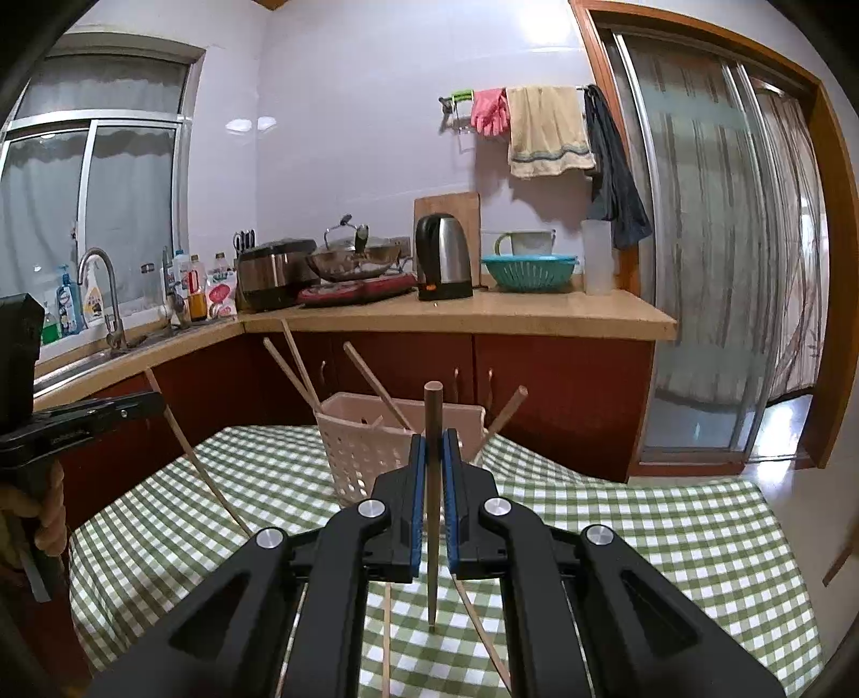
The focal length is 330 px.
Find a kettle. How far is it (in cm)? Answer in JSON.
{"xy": [439, 238], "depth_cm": 78.2}
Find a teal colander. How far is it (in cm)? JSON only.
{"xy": [514, 272], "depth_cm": 86.7}
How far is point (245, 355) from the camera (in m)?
0.929
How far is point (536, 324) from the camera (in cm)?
59.0
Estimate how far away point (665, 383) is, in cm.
123.3
